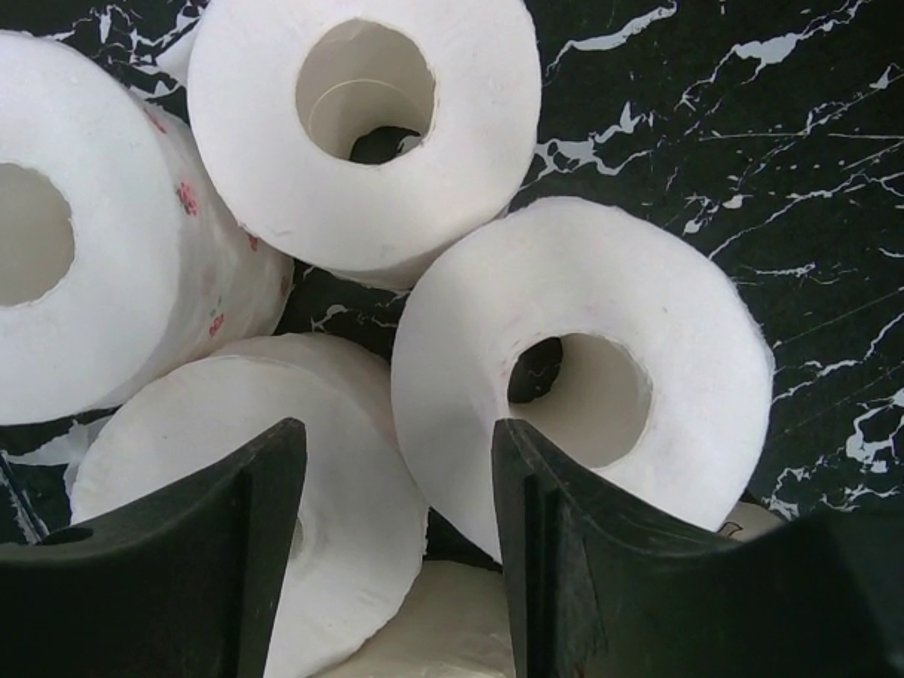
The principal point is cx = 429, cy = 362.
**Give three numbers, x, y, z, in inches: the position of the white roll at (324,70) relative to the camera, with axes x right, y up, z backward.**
(-1.3, 3.6, -7.2)

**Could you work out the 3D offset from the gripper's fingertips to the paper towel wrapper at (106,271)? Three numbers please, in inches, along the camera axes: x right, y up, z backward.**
(-3.2, 1.7, -0.5)

